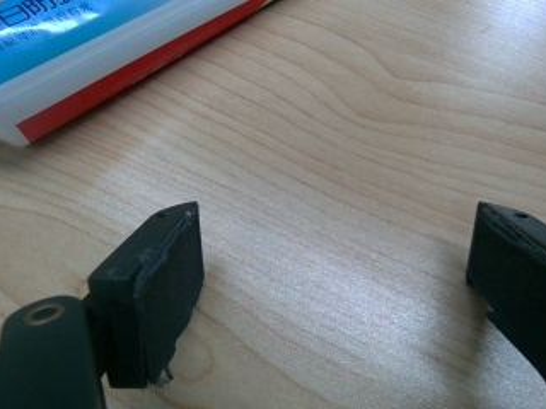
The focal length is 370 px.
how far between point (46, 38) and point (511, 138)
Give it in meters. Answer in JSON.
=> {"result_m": 0.152}
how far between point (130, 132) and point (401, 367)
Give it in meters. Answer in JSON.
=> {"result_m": 0.116}
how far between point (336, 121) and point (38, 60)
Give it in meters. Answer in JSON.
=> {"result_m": 0.095}
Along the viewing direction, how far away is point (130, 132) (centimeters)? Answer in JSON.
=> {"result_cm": 13.6}
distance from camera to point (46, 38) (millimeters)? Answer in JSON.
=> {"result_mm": 116}
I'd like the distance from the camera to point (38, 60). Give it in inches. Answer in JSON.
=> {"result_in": 4.5}
